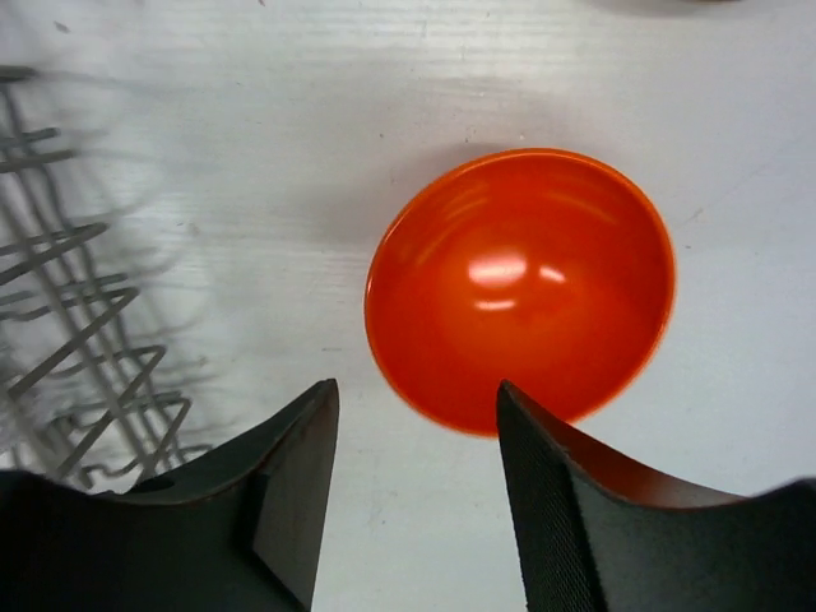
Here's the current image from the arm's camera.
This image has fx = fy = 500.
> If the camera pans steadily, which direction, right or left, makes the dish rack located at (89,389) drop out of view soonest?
right
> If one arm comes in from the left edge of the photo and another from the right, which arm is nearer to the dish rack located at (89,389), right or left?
left
